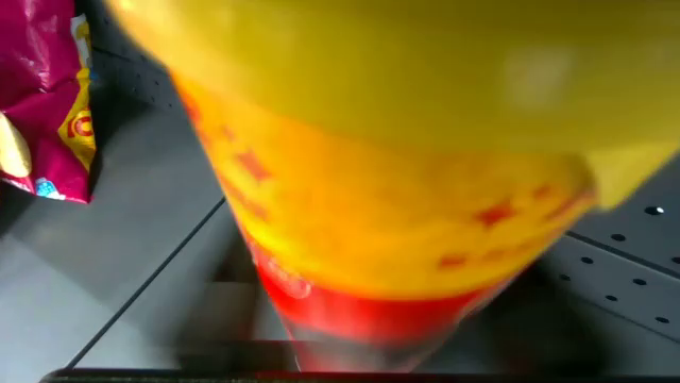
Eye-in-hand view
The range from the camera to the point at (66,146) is 27.7 cm.
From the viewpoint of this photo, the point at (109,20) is 27.1 cm away.
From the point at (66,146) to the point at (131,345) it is 17.4 cm.
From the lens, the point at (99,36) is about 28.9 cm away.
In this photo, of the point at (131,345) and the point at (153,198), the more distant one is the point at (153,198).
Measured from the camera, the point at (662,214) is 15.1 cm away.
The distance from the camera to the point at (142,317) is 21.8 cm.
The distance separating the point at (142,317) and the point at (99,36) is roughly 23.5 cm.
